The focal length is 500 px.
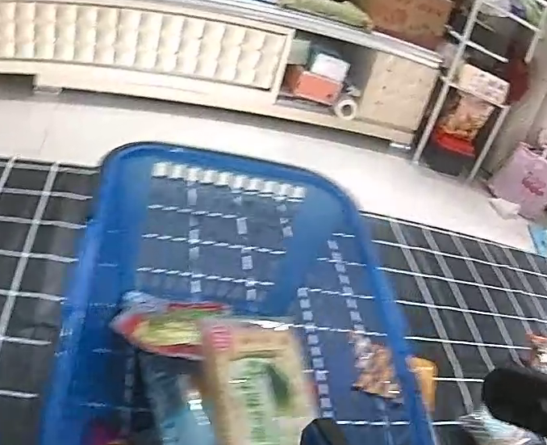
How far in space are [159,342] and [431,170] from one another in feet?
5.859

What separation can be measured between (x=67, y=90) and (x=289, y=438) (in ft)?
5.290

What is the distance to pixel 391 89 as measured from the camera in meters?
1.748

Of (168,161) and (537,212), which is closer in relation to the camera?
(168,161)

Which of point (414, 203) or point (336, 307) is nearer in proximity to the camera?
point (336, 307)

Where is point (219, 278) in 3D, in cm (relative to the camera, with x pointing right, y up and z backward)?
(-4.6, -4.8, -42.6)

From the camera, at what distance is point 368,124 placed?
1822 millimetres

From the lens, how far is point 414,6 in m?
1.618

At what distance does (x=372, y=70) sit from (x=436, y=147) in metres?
0.392

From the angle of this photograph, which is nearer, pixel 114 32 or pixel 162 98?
pixel 114 32

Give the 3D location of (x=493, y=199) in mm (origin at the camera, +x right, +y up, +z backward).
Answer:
(897, 116, -1866)

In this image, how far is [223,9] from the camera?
1454mm

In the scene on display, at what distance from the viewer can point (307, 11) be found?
1.550m

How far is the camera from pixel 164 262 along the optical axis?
0.413 metres

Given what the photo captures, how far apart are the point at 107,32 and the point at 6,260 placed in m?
1.265

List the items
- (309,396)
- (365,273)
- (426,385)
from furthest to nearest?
1. (426,385)
2. (365,273)
3. (309,396)

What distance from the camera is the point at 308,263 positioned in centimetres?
37.6

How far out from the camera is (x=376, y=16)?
163.2 cm

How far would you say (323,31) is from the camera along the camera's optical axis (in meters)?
1.547

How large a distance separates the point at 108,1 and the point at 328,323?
4.516 feet

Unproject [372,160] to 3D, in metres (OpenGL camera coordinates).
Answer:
(0.363, 0.227, -1.769)

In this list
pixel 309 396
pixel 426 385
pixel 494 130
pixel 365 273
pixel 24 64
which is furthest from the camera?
pixel 494 130

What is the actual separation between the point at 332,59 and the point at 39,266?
57.82 inches
